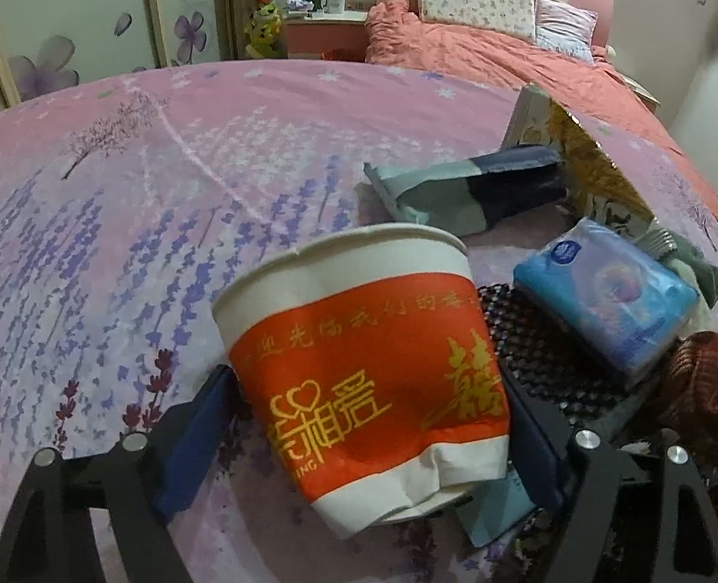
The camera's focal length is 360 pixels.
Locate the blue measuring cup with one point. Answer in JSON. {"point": null}
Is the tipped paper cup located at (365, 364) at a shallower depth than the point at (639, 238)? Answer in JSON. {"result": true}
